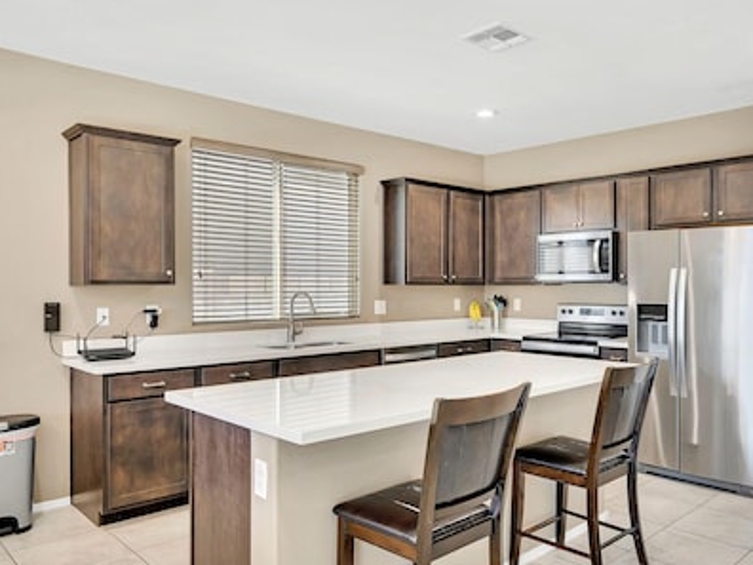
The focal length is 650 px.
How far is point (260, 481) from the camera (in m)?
2.214
